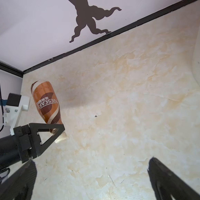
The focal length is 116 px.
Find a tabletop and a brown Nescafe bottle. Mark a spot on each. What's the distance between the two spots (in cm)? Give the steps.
Tabletop: pixel (128, 116), depth: about 36.7 cm
Brown Nescafe bottle: pixel (46, 102), depth: about 30.3 cm
Gap across the image: about 23.9 cm
Depth gap = 36.7 - 30.3 = 6.4 cm
Straight-line distance = sqrt(gap across the image^2 + depth gap^2) = sqrt(23.9^2 + 6.4^2) = 24.7 cm
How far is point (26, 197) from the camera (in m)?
0.082
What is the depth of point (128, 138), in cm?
35.3
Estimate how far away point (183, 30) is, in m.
0.340
